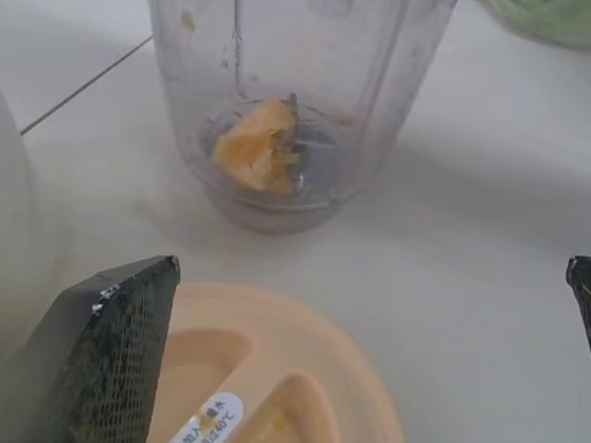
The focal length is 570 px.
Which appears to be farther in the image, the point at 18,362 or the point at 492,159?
the point at 492,159

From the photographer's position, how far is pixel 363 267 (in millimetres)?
253

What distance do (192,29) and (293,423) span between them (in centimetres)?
13.1

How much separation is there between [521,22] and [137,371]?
488 mm

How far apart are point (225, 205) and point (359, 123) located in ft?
0.23

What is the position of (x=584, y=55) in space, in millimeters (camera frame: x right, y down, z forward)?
(242, -139, 463)

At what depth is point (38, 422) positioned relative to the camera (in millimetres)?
55

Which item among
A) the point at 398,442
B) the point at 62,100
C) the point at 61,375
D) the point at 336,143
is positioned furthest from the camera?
the point at 62,100

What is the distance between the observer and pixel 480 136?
0.34m

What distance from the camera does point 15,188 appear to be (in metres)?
0.19

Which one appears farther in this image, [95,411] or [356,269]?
[356,269]

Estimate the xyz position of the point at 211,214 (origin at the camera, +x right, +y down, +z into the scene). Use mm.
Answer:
(-39, -3, 266)

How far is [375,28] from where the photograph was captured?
17.5cm

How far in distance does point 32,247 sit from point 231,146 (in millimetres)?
81

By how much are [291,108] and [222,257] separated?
0.08 meters

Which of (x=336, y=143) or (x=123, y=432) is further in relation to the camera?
(x=336, y=143)

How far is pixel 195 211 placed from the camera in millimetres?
266

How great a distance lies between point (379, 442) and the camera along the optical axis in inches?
6.84

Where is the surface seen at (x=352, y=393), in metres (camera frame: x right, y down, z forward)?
(0.019, 0.057, 0.184)

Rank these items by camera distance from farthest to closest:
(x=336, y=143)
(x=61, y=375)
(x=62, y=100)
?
(x=62, y=100) → (x=336, y=143) → (x=61, y=375)

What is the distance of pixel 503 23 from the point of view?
481mm

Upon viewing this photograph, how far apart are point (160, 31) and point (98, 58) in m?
0.17

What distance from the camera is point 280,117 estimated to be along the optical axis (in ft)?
0.67
